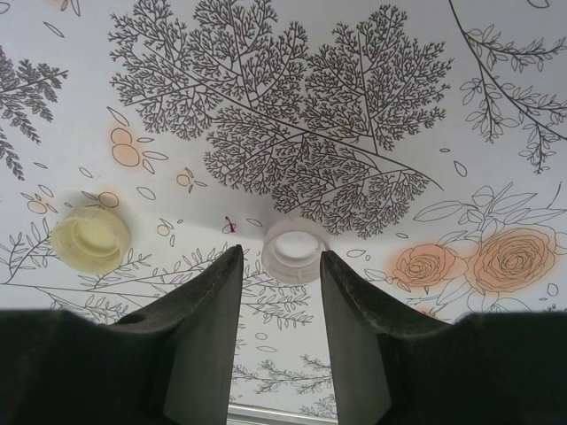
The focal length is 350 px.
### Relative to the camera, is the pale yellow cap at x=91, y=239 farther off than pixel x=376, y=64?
yes

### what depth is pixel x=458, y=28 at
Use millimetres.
115 millimetres

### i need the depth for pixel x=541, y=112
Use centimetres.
12.8 centimetres

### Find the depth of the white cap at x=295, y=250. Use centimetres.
16.2 centimetres

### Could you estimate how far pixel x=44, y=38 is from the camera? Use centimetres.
11.9 centimetres

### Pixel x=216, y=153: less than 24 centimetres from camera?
yes

